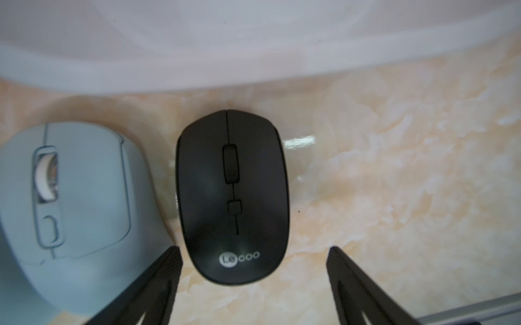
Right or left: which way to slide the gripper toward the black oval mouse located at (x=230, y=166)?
left

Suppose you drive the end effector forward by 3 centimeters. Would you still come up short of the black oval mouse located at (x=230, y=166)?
no

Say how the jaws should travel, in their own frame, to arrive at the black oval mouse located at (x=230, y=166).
left 1.3 centimeters; up 4.5 centimeters; forward 1.3 centimeters

